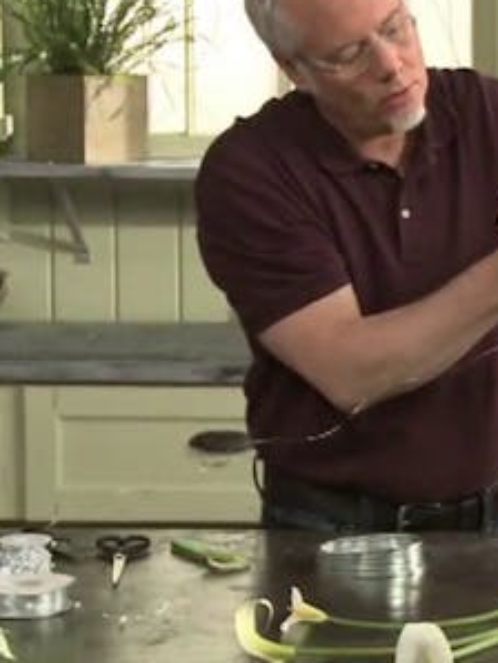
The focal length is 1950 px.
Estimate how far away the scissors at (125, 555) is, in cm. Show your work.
Edge pixels: (94, 546), (152, 546)
Actual size across the view ≈ 6.3 cm
Apparent size = 152 - 94 = 58 px
Distance = focal length * actual size / apparent size = 1950 * 6.3 / 58 = 211.8 cm
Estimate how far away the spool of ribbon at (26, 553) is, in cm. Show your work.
Edge pixels: (0, 554), (52, 554)
Actual size across the view ≈ 5.4 cm
Apparent size = 52 - 0 = 52 px
Distance = focal length * actual size / apparent size = 1950 * 5.4 / 52 = 202.5 cm
